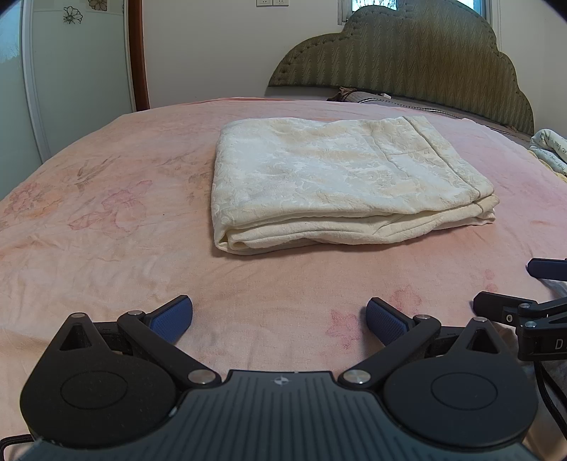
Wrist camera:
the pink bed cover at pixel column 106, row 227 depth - 8 in
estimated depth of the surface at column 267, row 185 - 7 in
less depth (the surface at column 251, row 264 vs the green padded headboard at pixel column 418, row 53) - The surface at column 251, row 264
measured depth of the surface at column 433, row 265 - 7 in
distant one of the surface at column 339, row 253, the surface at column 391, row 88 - The surface at column 391, row 88
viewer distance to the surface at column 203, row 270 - 6 in
